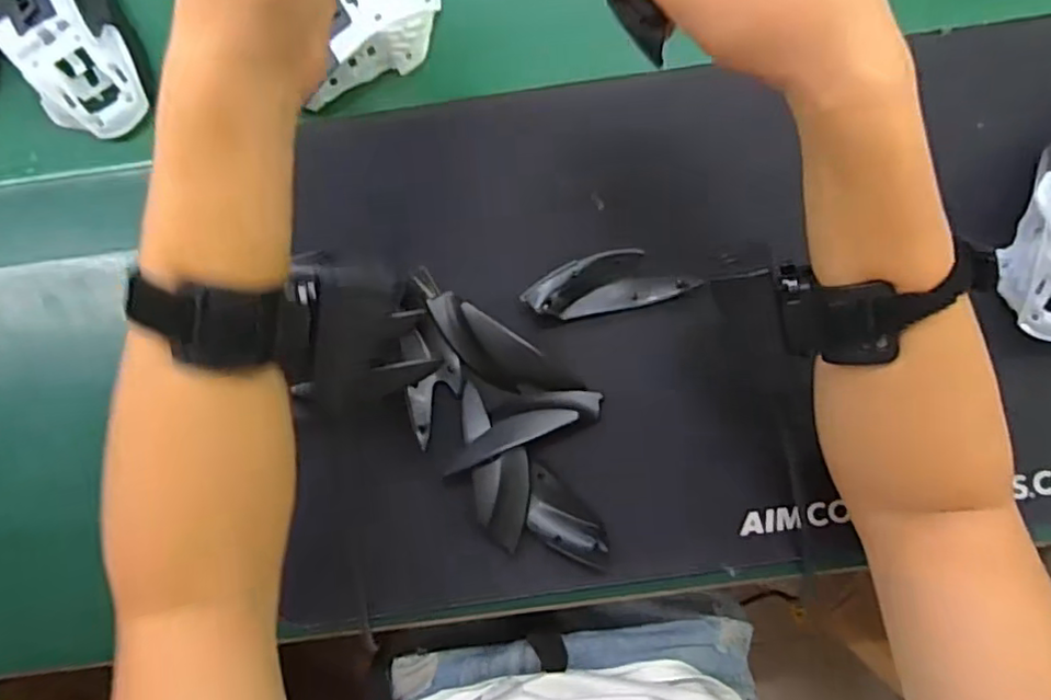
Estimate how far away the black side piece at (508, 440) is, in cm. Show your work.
Endpoints: (443, 473), (578, 412)
Real size ~ 8.6 cm
Size in the image = sqrt((578 - 443)**2 + (473 - 412)**2) = 148 px
Focal length ~ 680 px
Depth = focal length * real size / size in the image = 680 * 8.6 / 148 = 39.5 cm
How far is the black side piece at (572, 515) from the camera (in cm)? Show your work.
Endpoints: (529, 490), (608, 562)
Real size ~ 6.2 cm
Size in the image = sqrt((608 - 529)**2 + (562 - 490)**2) = 107 px
Depth = focal length * real size / size in the image = 680 * 6.2 / 107 = 39.4 cm
